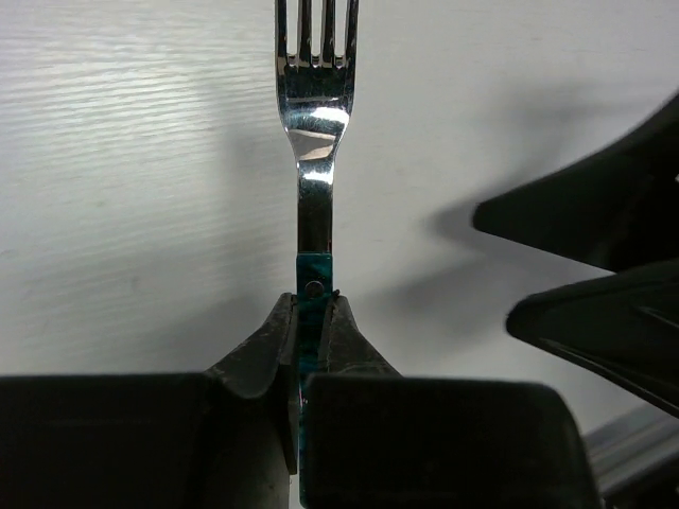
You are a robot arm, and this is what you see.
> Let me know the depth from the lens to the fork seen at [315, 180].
Maybe 130 mm.
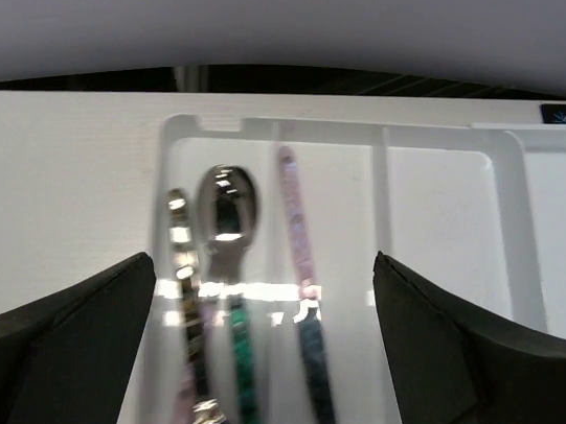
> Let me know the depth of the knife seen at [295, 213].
Maybe 302 mm.
